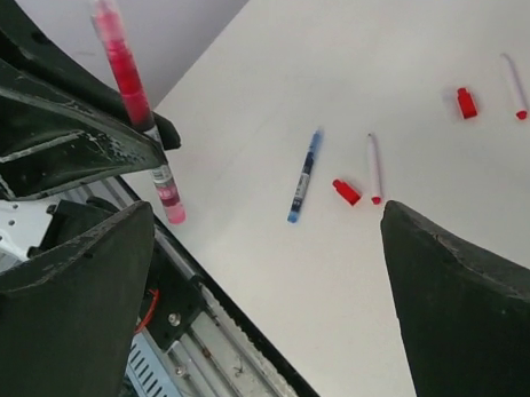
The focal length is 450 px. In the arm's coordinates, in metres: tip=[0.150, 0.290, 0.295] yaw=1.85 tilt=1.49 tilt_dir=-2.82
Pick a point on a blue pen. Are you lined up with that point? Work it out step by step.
Blue pen: at (303, 182)
Going straight down, the gripper lands at: (441, 349)
Gap right in the image ≈ -0.114 m
Gap up in the image ≈ 0.188 m
Image right, in the arm's axes = (cos(yaw), sin(yaw)) = (cos(1.85), sin(1.85)) = (-0.276, 0.961)
Image up, in the arm's axes = (-sin(yaw), cos(yaw)) = (-0.961, -0.276)
Move = gap right × image right + gap up × image up = -0.114 × (-0.276, 0.961) + 0.188 × (-0.961, -0.276) = (-0.149, -0.161) m
Target = tip + move = (0.150, 0.290) + (-0.149, -0.161) = (0.001, 0.129) m
Length of the move = √((-0.149)² + (-0.161)²) = 0.219 m
Lined up (within 0.02 m)? 0.219 ≥ 0.02, so no
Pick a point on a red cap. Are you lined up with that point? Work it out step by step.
Red cap: at (343, 188)
Going straight down, the gripper lands at: (441, 349)
Gap right in the image ≈ -0.066 m
Gap up in the image ≈ 0.166 m
Image right, in the arm's axes = (cos(yaw), sin(yaw)) = (cos(1.85), sin(1.85)) = (-0.276, 0.961)
Image up, in the arm's axes = (-sin(yaw), cos(yaw)) = (-0.961, -0.276)
Move = gap right × image right + gap up × image up = -0.066 × (-0.276, 0.961) + 0.166 × (-0.961, -0.276) = (-0.141, -0.109) m
Target = tip + move = (0.150, 0.290) + (-0.141, -0.109) = (0.009, 0.181) m
Length of the move = √((-0.141)² + (-0.109)²) = 0.178 m
Lined up (within 0.02 m)? 0.178 ≥ 0.02, so no
